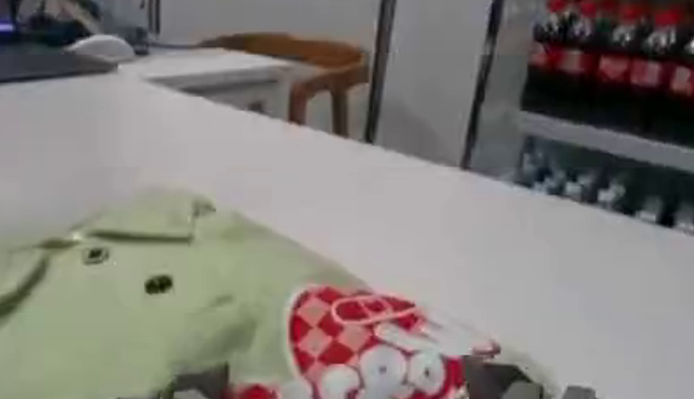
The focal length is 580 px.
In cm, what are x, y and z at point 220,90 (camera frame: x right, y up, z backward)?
(-23.0, 19.5, -107.1)

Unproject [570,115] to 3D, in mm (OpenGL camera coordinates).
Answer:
(466, 174, -1243)

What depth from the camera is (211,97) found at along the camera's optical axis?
3.474ft

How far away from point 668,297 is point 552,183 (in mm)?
991

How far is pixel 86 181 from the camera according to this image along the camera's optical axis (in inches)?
18.86

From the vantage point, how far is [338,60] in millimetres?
1864

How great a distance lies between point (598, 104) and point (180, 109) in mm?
892

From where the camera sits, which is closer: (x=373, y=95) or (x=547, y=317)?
(x=547, y=317)

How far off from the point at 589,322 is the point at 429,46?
5.779 ft

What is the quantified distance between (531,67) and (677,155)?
342 millimetres

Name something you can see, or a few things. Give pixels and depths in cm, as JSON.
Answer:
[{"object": "shirt", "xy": [30, 324], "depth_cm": 28.3}]

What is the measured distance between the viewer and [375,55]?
2130mm

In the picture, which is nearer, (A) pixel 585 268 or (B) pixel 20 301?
(B) pixel 20 301

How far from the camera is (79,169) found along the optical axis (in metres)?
0.50

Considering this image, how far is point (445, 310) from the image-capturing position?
13.57 inches

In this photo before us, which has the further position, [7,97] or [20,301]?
[7,97]

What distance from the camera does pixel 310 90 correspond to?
1459mm

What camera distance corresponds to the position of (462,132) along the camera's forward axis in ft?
6.58
